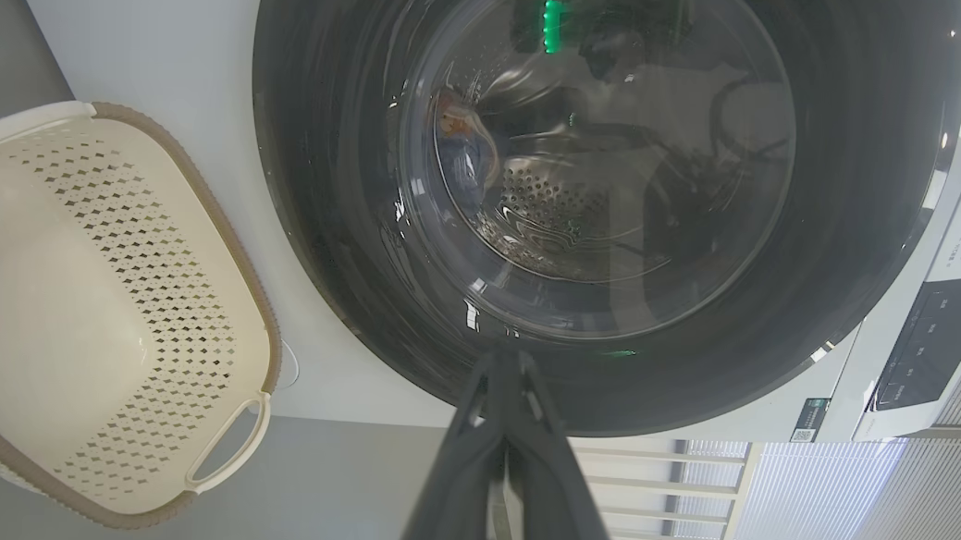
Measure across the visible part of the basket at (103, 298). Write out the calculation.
Physical span ≈ 29.6 cm
Opposite edges: (103, 104), (103, 523)
Span in the image = 523 - 104 = 419 px
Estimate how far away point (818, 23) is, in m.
0.248
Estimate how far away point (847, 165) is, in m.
0.280
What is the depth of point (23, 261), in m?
0.357
